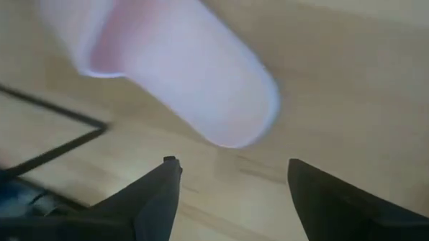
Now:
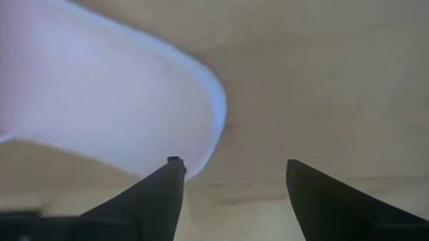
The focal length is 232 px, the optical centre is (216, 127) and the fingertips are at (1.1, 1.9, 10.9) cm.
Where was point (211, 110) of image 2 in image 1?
[265, 111]
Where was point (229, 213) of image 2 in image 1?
[242, 182]
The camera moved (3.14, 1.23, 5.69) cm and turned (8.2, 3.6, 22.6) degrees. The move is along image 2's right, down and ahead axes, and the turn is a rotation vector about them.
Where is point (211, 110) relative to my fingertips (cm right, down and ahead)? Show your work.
In image 1: (265, 111)
Lens distortion: small
Corrected for the turn = (265, 111) rotated by (-8.2, -3.6, -22.6) degrees = (247, 129)
Parallax in x = 247 − 211 = 36 px
Pixels from centre = 247 − 216 = 31 px
Depth = (focal length × move right − pixels from centre × move ahead) / parallax = (232 × 3.14 − 31 × 5.69) / 36 = (728.48 − 176.39) / 36 = 552.09 / 36 = 15.3 cm
Right of the camera = (x − centre x) × depth / focal length = (211 − 216) × 15.3 / 232 = -0.3 cm
Down from the camera = (y − centre y) × depth / focal length = (110 − 127) × 15.3 / 232 = -1.1 cm
From the fingertips = (right, down, depth) − fingertips = (-0.3, -1.1, 15.3) − (1.1, 1.9, 10.9) = (-1.4, -3.0, 4.4) cm
Would closing now pinch that exact spot? no
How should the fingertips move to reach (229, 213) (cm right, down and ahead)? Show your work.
In image 1: (242, 182)
Lens distortion: small
Corrected for the turn = (242, 182) rotated by (-8.2, -3.6, -22.6) degrees = (255, 205)
Parallax in x = 255 − 229 = 26 px
Pixels from centre = 255 − 216 = 39 px
Depth = (focal length × move right − pixels from centre × move ahead) / parallax = (232 × 3.14 − 39 × 5.69) / 26 = (728.48 − 221.91) / 26 = 506.57 / 26 = 19.5 cm
Right of the camera = (x − centre x) × depth / focal length = (229 − 216) × 19.5 / 232 = 1.1 cm
Down from the camera = (y − centre y) × depth / focal length = (213 − 127) × 19.5 / 232 = 7.2 cm
From the fingertips = (right, down, depth) − fingertips = (1.1, 7.2, 19.5) − (1.1, 1.9, 10.9) = (0.0, 5.3, 8.6) cm
Would closing now pinch that exact spot? no
